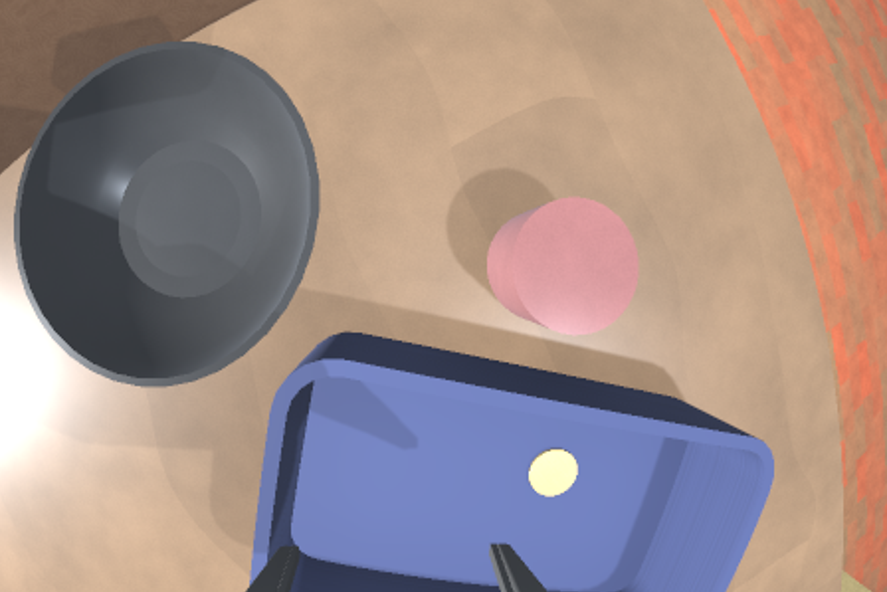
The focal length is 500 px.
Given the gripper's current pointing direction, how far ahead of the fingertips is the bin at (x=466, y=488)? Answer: The gripper's remaining advance to be level with the bin at (x=466, y=488) is 6.3 cm.
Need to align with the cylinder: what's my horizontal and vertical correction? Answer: Lining the jaws up with the cylinder requires a translation of 5.6 cm to the right and 8.7 cm up.
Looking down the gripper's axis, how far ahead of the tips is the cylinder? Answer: Along where the gripper points, the separation between its tips and the cylinder is 2.4 cm.
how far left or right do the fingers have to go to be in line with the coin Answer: The TCP must translate sideways to align with the coin, by 7.0 cm to the right.
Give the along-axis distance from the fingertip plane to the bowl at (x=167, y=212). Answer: The gripper's remaining advance to be level with the bowl is 6.4 cm.
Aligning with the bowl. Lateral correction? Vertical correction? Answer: The end effector points straight at the bowl after shifting 9.5 cm to the left and 11.1 cm up.
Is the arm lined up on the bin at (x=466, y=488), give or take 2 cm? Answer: no
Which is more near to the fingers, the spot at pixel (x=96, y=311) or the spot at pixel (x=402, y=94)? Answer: The fingertips lie closer to one of the spot at pixel (x=96, y=311) and the spot at pixel (x=402, y=94): the spot at pixel (x=96, y=311).
